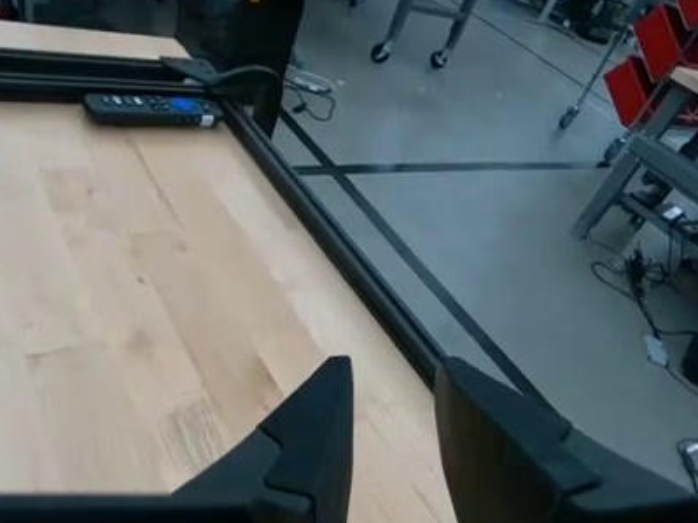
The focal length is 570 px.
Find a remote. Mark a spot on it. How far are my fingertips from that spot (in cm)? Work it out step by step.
Where the fingertips would meet: pixel (396, 376), depth ≈ 10.9 cm
Remote: pixel (132, 111), depth ≈ 55.2 cm
Ahead = object depth − fingertip depth = 55.2 − 10.9 = 44.3 cm
Right of the fingertips ≈ -21.7 cm
Down from the fingertips ≈ -18.5 cm
Total distance = √(ahead² + right² + down²) = √(44.3² + (-21.7)² + (-18.5)²) = 52.7 cm
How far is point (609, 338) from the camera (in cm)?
215.4
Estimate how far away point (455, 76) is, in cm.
401.5
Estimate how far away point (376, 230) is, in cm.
218.0
